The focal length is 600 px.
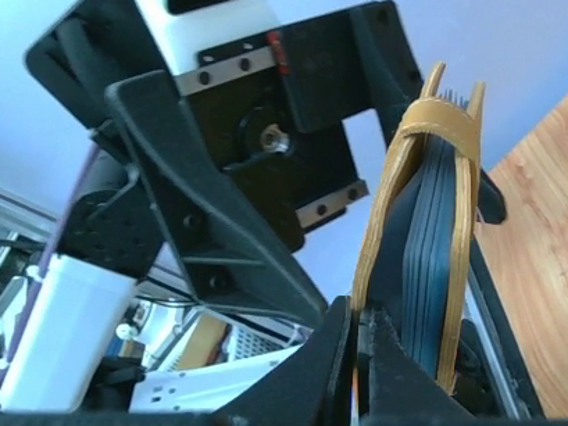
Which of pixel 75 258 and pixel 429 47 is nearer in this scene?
pixel 75 258

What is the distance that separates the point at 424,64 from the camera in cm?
66.5

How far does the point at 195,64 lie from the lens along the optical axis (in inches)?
10.35

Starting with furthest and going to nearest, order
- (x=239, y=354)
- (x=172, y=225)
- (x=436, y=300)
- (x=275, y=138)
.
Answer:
(x=239, y=354) → (x=275, y=138) → (x=172, y=225) → (x=436, y=300)

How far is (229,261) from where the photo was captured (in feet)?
0.80

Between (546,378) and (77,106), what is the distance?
16.40 inches

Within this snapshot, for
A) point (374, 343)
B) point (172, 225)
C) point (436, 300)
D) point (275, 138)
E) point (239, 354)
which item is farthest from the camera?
point (239, 354)

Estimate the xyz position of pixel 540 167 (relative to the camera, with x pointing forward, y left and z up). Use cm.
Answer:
(62.6, -28.4, 5.1)

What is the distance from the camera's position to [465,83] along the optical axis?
0.68 meters

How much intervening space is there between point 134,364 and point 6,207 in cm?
31.1

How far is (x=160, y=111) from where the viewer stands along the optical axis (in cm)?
24.5

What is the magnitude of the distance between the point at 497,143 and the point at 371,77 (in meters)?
0.49

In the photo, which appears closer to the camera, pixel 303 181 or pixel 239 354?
pixel 303 181

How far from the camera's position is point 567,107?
2.087ft

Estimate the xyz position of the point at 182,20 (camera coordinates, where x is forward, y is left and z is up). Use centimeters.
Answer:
(26.6, 4.1, 8.1)

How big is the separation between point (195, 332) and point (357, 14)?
2.450 ft

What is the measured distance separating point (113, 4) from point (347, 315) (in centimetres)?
23.5

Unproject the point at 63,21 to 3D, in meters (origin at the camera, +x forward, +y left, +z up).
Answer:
(0.306, 0.102, 0.090)

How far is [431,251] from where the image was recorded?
14.8 cm

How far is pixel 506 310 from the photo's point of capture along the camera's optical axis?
1.868 ft

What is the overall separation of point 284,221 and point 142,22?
0.403 ft

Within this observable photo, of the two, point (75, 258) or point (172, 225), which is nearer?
point (172, 225)

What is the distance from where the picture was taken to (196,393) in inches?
20.17
